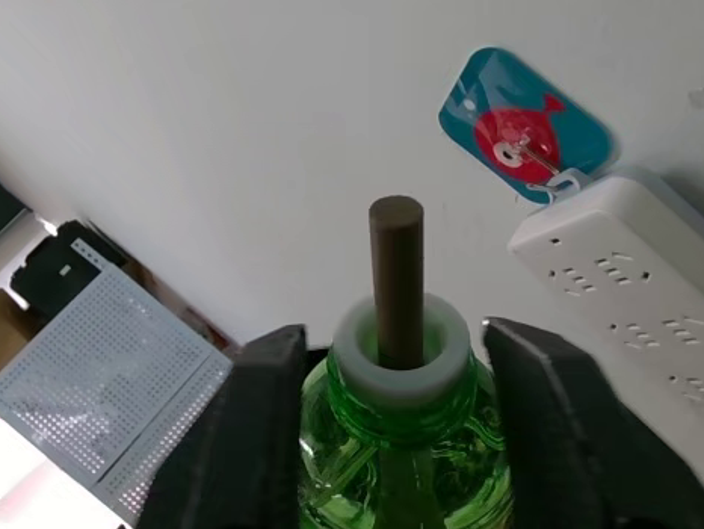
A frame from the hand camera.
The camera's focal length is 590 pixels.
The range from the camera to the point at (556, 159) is ten inches.
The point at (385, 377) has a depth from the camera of three inches.
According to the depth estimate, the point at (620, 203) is nine inches from the camera.
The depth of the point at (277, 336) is three inches.
